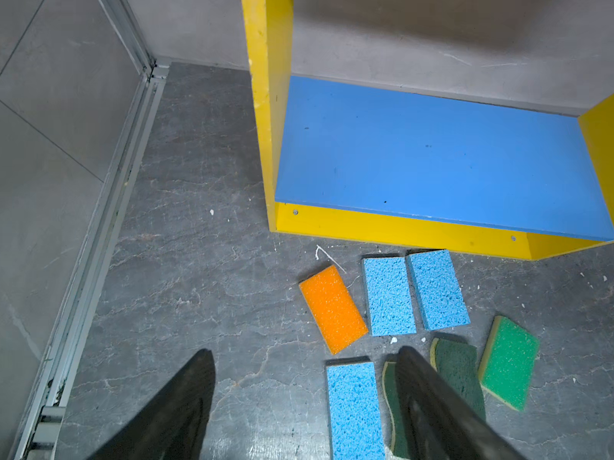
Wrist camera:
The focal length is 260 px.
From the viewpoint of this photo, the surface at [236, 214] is 18.7 inches away.
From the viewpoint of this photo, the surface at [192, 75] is 21.9 inches away.
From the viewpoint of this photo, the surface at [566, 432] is 16.7 inches away.
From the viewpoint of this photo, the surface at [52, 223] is 16.4 inches away.
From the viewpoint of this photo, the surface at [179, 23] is 20.1 inches away.
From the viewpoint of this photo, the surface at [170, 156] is 19.5 inches away.
